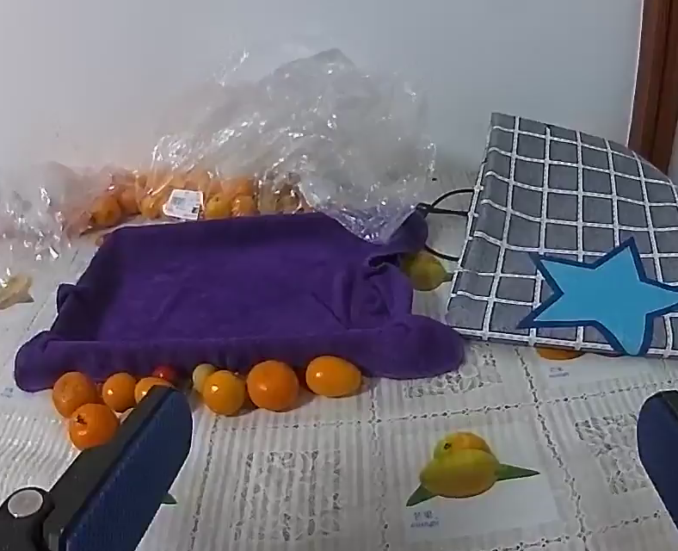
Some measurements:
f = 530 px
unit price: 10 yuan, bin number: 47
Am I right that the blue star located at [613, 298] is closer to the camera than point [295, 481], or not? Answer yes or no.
No
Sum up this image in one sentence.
A gripper's view of a table with orange fruit, a purple cloth, clear plastic bags and a grey checked item with a blue star.
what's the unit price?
10 yuan
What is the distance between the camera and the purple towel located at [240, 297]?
20.3 in
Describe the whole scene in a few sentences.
A purple cloth is spread on a light patterned tablecloth, with a row of small orange fruit along its front edge. Behind it are clear plastic bags with more orange fruit, and to the right is a grey fabric item with a white grid and a blue star. Two dark gripper fingers show at the lower edges.
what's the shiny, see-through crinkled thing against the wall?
A clear plastic bag
